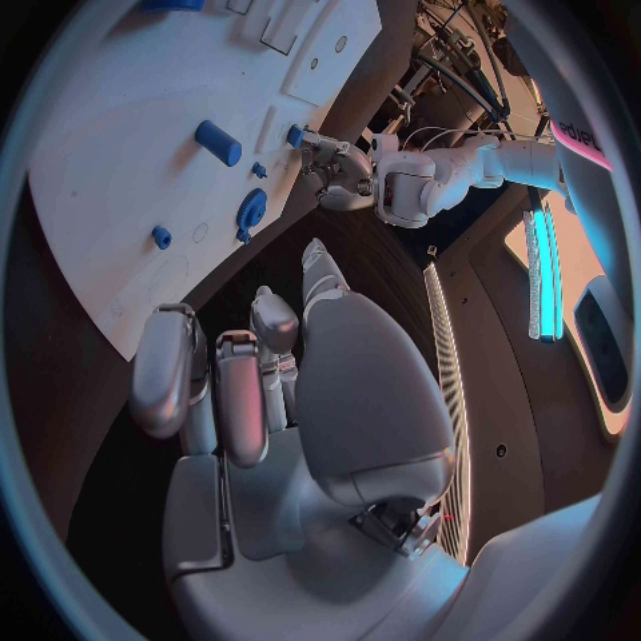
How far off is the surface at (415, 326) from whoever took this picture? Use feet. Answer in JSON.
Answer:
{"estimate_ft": 5.9}
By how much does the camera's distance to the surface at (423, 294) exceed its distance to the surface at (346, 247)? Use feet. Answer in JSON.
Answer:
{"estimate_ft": 2.4}
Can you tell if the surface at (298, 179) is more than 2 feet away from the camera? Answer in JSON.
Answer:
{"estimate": false}
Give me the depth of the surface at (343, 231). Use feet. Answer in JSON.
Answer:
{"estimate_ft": 5.4}
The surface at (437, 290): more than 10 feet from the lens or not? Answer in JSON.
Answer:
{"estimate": false}
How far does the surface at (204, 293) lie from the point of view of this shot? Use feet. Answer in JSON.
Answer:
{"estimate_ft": 1.0}
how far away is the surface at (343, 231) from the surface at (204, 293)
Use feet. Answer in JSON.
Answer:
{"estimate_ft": 5.1}
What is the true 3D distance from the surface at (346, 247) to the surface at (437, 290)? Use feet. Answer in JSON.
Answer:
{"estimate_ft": 5.1}
